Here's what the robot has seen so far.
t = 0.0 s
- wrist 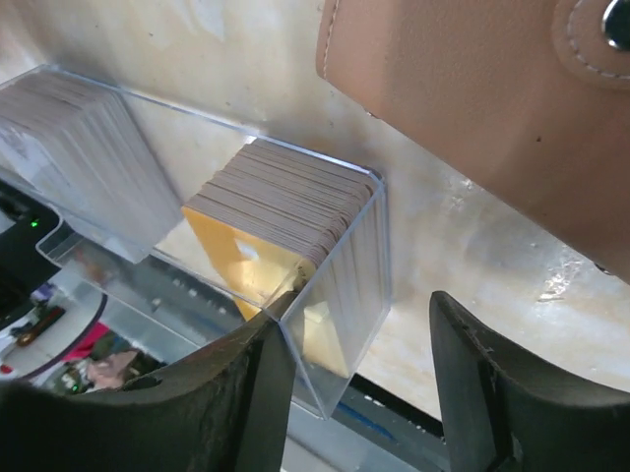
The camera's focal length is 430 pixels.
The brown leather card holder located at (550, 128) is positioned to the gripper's right.
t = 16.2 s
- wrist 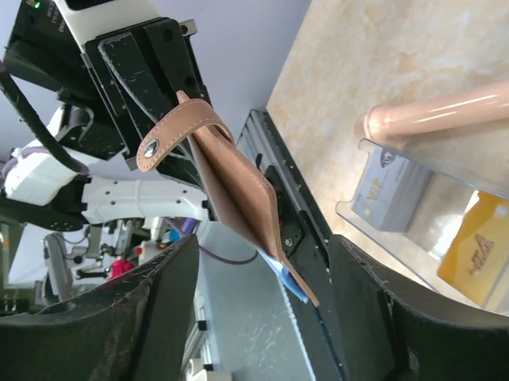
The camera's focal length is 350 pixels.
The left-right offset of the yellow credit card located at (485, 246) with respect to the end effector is 7in to the right.
